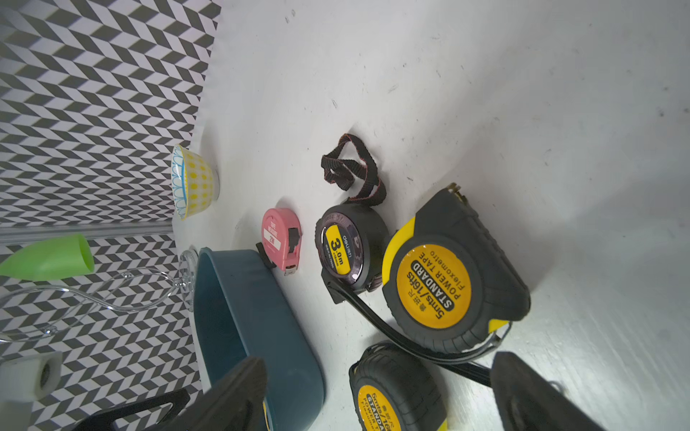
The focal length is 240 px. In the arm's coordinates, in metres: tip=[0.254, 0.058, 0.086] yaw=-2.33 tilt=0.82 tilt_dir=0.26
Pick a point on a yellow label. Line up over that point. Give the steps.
Yellow label: at (435, 288)
Going straight down, the gripper lands at: (422, 323)
Gap right in the picture ≈ 0.005 m
Gap up in the picture ≈ 0.019 m
Picture right, in the arm's axes = (cos(yaw), sin(yaw)) = (cos(-2.33), sin(-2.33)) = (-0.688, -0.725)
Picture up, in the arm's axes = (-sin(yaw), cos(yaw)) = (0.725, -0.688)
Move = gap right × picture right + gap up × picture up = 0.005 × (-0.688, -0.725) + 0.019 × (0.725, -0.688) = (0.010, -0.017) m
New position = tip + move = (0.254, 0.058) + (0.010, -0.017) = (0.264, 0.041) m
Length of the move = √(0.010² + (-0.017)²) = 0.01972 m
Lined up before the move (within 0.02 m)? 0.01972 < 0.02, so yes
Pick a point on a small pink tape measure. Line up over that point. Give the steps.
Small pink tape measure: at (281, 229)
Going straight down, the gripper lands at: (422, 323)
Gap right in the picture ≈ -0.170 m
Gap up in the picture ≈ 0.033 m
Picture right, in the arm's axes = (cos(yaw), sin(yaw)) = (cos(-2.33), sin(-2.33)) = (-0.688, -0.725)
Picture up, in the arm's axes = (-sin(yaw), cos(yaw)) = (0.725, -0.688)
Move = gap right × picture right + gap up × picture up = -0.170 × (-0.688, -0.725) + 0.033 × (0.725, -0.688) = (0.141, 0.101) m
New position = tip + move = (0.254, 0.058) + (0.141, 0.101) = (0.395, 0.159) m
Length of the move = √(0.141² + 0.101²) = 0.173 m
Lined up before the move (within 0.02 m)? 0.173 ≥ 0.02, so no
